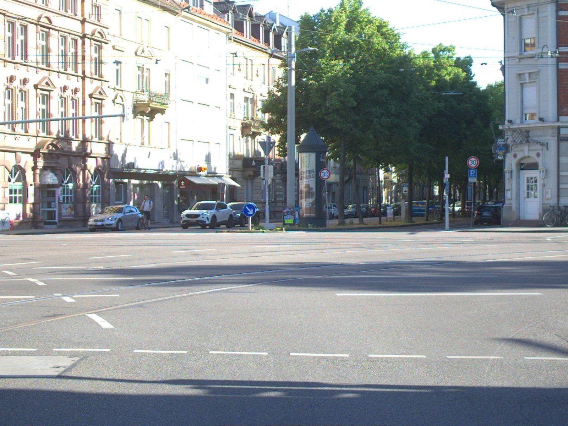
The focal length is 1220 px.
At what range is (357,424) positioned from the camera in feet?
25.7

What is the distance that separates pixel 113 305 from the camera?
15.1 meters

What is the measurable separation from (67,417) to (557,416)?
3283 mm

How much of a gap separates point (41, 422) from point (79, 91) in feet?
215

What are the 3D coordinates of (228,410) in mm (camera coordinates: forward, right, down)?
(8251, -377, 1328)

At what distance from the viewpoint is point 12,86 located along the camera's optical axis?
63902 mm

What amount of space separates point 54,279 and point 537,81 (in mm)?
43185

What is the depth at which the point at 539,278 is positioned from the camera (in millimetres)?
19892

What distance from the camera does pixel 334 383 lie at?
941 cm

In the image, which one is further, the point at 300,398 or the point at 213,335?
the point at 213,335

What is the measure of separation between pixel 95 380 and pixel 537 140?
5150cm

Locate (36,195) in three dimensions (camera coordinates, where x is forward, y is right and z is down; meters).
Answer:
(67.20, -13.65, -0.96)

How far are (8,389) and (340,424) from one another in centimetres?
260

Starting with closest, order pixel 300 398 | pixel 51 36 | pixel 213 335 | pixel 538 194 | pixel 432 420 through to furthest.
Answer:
pixel 432 420 → pixel 300 398 → pixel 213 335 → pixel 538 194 → pixel 51 36

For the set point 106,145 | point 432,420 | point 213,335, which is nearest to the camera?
point 432,420

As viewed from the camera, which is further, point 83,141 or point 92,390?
point 83,141

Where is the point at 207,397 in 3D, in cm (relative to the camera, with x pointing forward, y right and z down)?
(872, -55, 131)

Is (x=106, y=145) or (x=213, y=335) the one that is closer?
(x=213, y=335)

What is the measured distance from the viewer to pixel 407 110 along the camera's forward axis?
69.0 metres

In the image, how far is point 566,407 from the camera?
8670 mm

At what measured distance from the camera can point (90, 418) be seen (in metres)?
7.93

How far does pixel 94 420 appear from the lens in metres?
7.82

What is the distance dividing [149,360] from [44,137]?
5880 cm
